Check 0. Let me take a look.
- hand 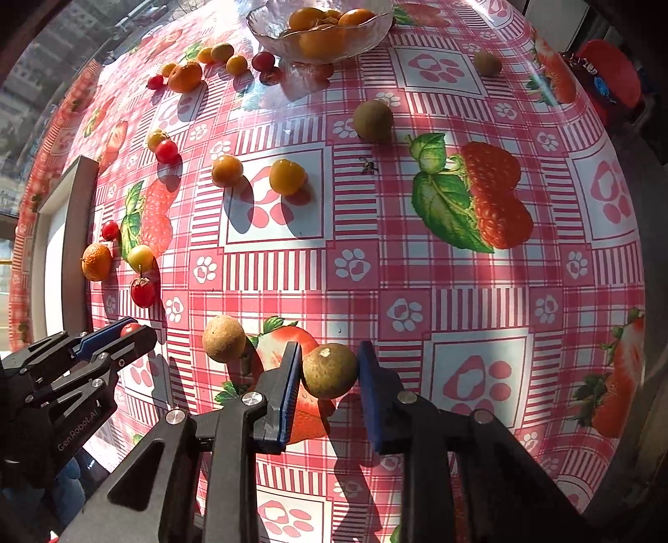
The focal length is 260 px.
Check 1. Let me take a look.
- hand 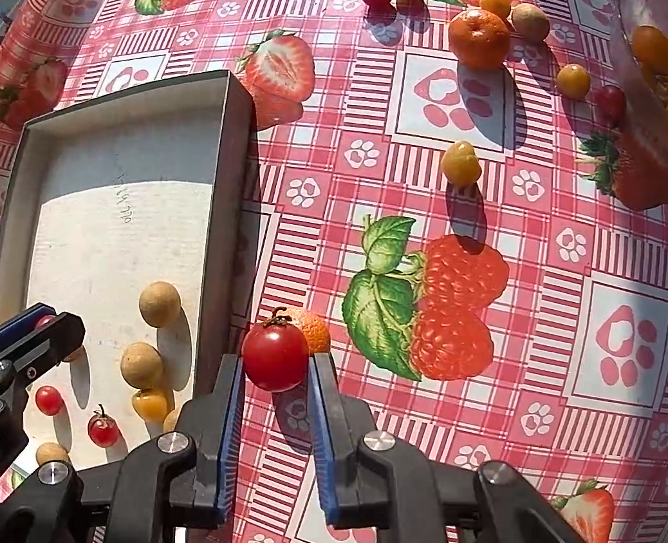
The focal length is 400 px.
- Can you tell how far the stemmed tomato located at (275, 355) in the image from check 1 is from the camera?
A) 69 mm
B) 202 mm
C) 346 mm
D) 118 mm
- D
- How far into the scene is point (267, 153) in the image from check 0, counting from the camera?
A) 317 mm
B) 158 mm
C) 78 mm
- B
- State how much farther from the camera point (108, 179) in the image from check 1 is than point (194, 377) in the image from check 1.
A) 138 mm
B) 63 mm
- B
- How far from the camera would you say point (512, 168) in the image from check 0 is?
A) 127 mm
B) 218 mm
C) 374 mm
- A
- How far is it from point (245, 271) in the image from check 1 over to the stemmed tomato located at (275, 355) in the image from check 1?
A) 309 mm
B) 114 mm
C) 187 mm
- B
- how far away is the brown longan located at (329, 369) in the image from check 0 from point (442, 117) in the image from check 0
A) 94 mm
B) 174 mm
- B
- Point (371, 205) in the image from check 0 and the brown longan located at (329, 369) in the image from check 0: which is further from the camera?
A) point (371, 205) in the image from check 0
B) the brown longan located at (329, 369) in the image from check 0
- A
